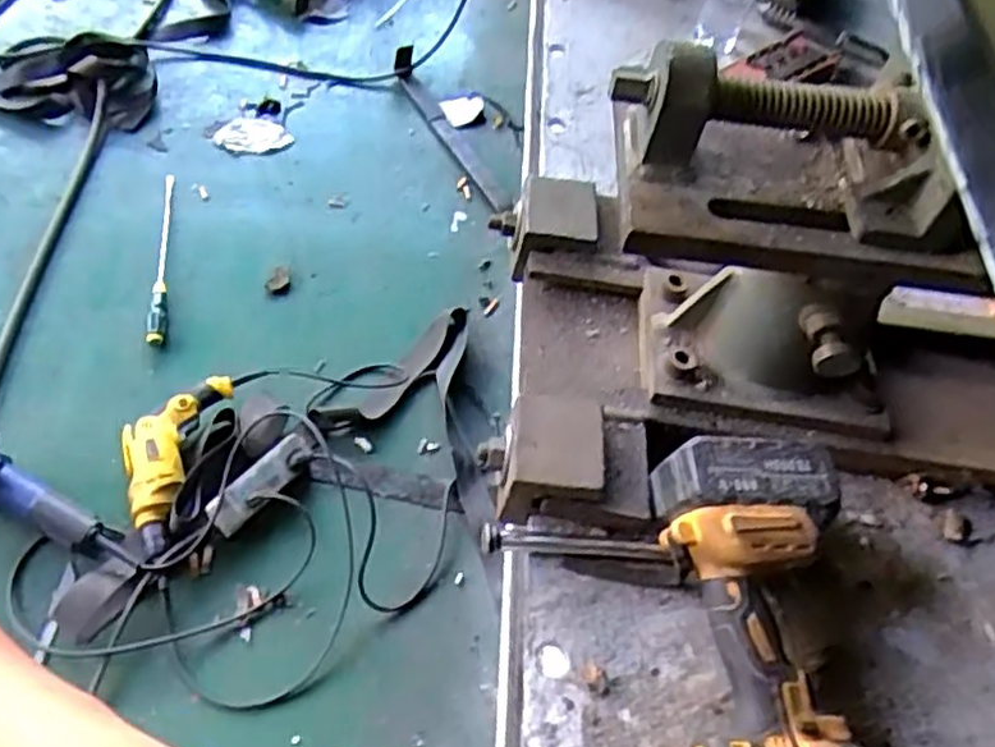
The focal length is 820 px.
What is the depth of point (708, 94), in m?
0.493
